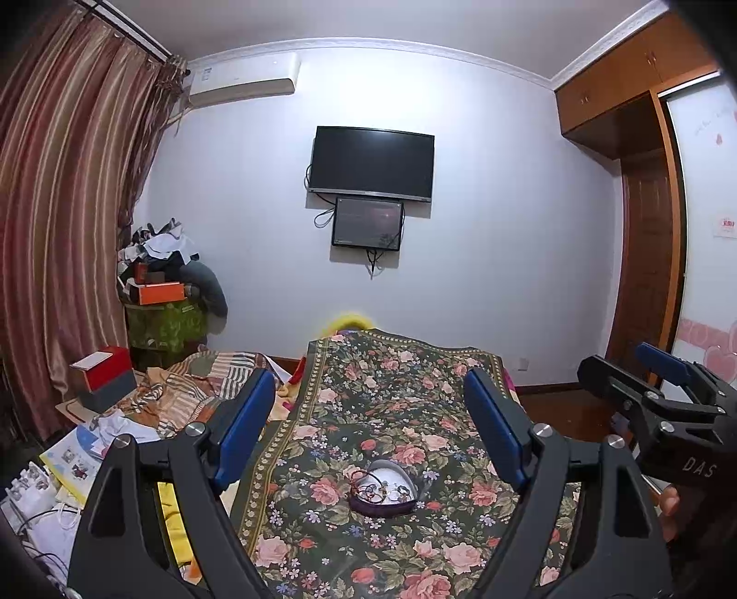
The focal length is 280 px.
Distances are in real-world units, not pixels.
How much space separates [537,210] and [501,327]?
868 mm

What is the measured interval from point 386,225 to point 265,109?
3.945ft

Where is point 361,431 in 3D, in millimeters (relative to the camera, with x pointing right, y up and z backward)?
(-16, -265, -514)

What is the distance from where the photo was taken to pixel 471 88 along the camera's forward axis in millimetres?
1526

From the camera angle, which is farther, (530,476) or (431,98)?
(431,98)

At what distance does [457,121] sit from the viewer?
1572mm

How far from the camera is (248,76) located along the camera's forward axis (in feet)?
4.47

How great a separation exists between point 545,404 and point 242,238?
8.033ft

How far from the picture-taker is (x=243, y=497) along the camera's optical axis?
33.7 cm

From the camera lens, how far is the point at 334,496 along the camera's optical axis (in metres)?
0.35

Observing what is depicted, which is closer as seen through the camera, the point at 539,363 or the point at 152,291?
the point at 152,291

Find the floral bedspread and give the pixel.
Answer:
(392,406)

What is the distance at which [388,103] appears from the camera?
155.5 centimetres

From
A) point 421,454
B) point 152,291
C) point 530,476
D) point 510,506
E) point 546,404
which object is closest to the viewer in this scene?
point 530,476

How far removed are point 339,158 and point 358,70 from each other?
758 mm

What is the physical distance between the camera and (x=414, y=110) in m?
1.56

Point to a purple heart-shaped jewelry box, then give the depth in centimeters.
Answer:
(384,490), 35.6 centimeters

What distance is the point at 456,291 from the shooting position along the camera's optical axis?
68.76 inches

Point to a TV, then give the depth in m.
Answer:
(371,164), 1.556 m

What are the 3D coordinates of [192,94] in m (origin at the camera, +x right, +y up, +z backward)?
(-1.310, 1.489, -1.368)
